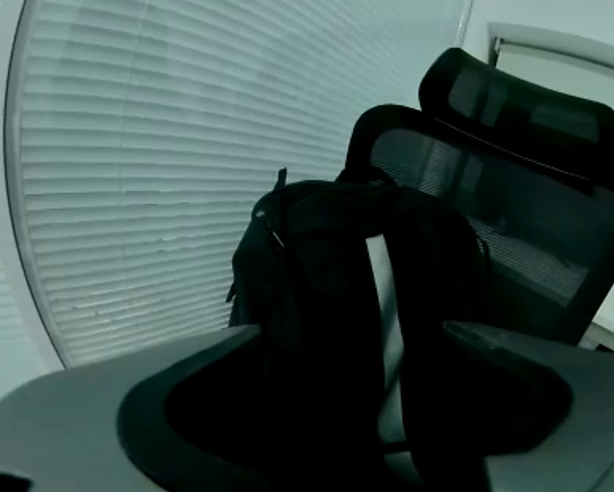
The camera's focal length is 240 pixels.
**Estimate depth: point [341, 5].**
about 14.3 in

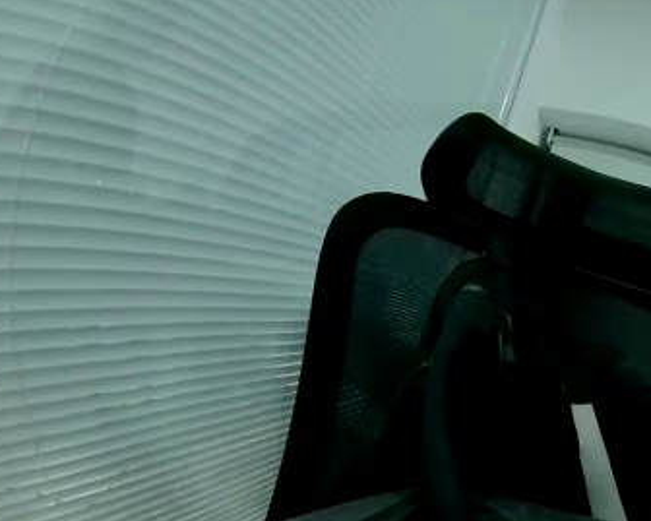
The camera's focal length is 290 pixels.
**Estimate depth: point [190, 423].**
about 16.9 in

